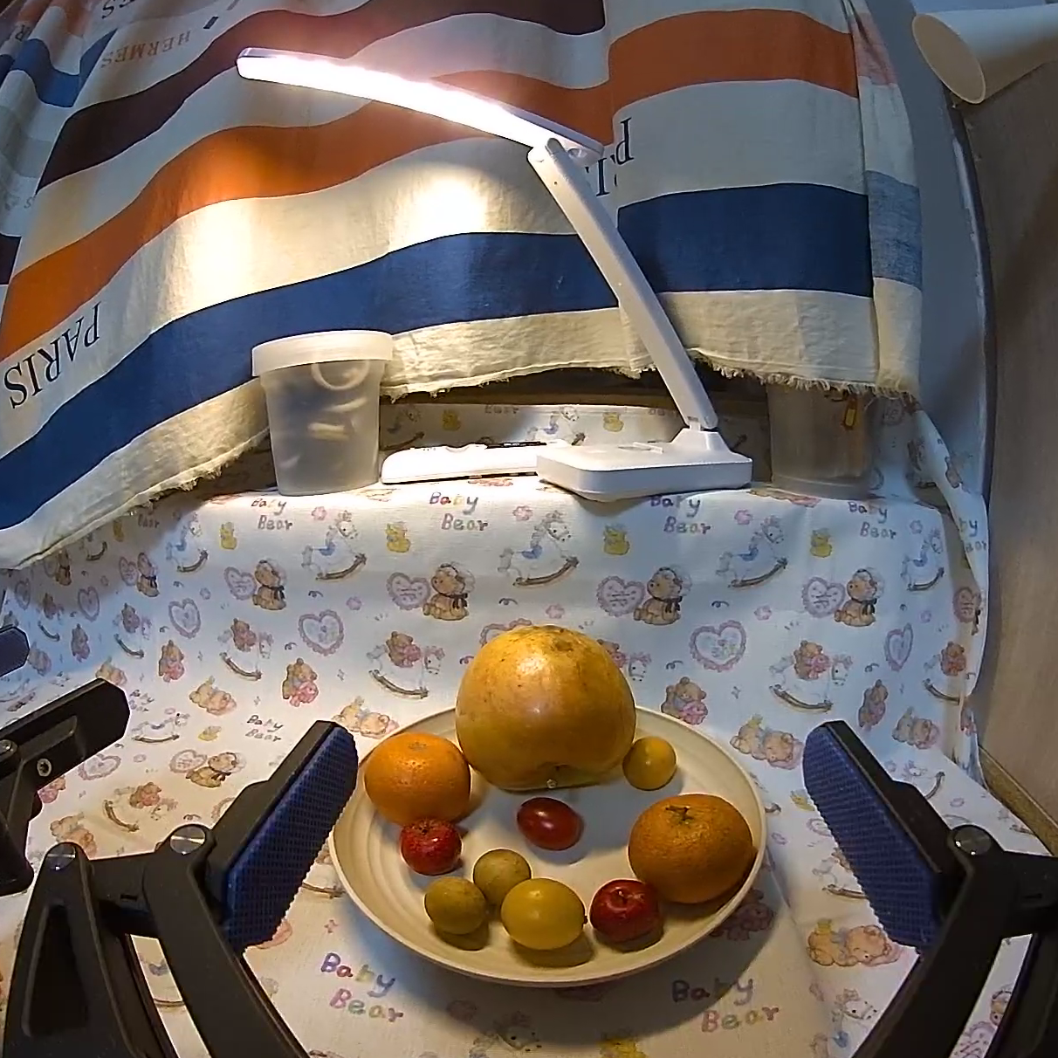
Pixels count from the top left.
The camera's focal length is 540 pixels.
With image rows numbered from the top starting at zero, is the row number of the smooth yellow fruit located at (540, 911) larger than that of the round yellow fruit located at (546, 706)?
yes
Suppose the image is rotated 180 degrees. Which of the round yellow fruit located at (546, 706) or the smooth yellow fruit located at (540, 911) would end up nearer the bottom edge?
the round yellow fruit
